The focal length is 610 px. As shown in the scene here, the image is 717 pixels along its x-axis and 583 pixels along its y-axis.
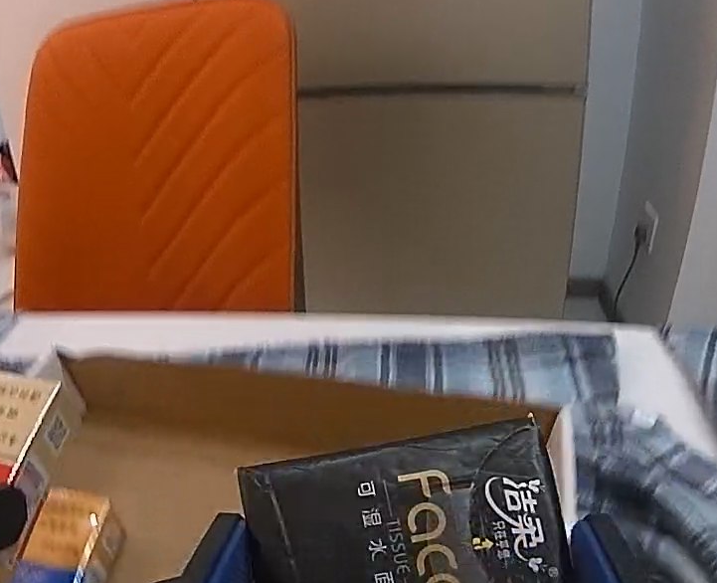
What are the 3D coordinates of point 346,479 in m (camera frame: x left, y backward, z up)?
(0.003, -0.113, -0.036)

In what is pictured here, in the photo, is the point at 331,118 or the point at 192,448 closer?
the point at 192,448

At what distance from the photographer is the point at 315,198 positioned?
0.989 m

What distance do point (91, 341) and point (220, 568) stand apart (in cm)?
29.8

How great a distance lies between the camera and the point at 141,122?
1.751 feet

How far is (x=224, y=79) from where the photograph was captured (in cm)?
48.4

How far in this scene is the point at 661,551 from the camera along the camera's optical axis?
185 mm

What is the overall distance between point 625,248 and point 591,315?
0.760 ft

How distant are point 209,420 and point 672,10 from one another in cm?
118.7

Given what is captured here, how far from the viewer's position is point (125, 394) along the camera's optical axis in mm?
273

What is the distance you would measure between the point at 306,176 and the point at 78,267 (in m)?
0.444

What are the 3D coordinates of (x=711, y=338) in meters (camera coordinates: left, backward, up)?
(-0.196, -0.300, -0.022)

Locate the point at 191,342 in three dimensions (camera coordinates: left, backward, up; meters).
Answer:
(0.098, -0.347, -0.028)

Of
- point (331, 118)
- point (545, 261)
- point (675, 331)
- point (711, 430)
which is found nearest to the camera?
point (711, 430)

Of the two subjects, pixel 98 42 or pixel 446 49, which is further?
pixel 446 49

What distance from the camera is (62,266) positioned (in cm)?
61.9

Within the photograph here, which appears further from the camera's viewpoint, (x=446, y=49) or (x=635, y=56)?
(x=635, y=56)

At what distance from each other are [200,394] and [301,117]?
2.385 ft

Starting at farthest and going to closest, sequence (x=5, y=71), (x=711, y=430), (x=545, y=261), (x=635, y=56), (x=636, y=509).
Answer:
(x=5, y=71), (x=635, y=56), (x=545, y=261), (x=711, y=430), (x=636, y=509)

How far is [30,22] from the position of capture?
4.356ft

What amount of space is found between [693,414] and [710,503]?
0.088 metres

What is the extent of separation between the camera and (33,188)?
60.0cm

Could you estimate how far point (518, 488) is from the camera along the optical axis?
0.109 m
